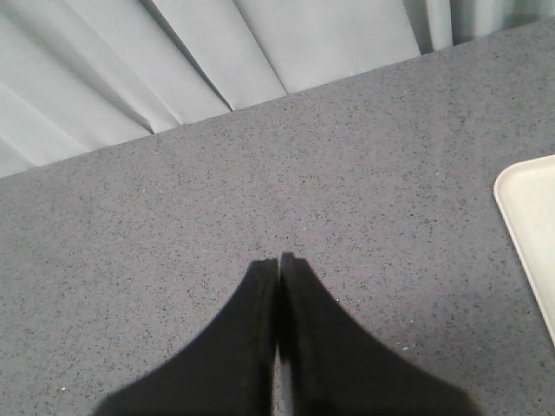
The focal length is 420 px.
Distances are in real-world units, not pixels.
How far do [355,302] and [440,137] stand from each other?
8.69 inches

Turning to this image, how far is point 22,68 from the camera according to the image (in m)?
0.566

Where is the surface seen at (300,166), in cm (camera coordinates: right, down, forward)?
(2.9, -2.8, 55.2)

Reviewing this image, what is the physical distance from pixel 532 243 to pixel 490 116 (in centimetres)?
16.2

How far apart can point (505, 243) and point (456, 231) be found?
4.5 centimetres

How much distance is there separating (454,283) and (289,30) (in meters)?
0.362

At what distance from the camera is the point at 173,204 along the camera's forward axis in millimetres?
595

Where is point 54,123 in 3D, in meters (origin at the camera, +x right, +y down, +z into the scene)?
(-0.343, -0.100, 0.657)

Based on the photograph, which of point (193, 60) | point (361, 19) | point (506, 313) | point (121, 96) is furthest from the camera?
point (121, 96)

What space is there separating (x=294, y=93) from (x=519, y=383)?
0.443 m

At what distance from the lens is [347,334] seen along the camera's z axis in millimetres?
78

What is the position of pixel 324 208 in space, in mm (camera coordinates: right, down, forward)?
(56, 24, 507)

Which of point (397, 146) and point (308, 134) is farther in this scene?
point (308, 134)

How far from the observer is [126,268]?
564 mm

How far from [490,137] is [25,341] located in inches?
24.65

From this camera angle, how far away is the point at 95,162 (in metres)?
0.699

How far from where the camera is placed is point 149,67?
0.562 meters

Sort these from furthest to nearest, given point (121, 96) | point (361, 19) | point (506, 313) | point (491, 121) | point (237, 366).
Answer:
point (121, 96) > point (361, 19) > point (491, 121) > point (506, 313) > point (237, 366)

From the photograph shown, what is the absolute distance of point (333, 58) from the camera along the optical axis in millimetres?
585

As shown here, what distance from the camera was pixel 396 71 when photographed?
1.905 feet

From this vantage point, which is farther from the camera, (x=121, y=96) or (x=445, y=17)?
(x=121, y=96)

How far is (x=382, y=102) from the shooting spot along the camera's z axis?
0.561 meters

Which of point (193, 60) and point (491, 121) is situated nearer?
point (491, 121)
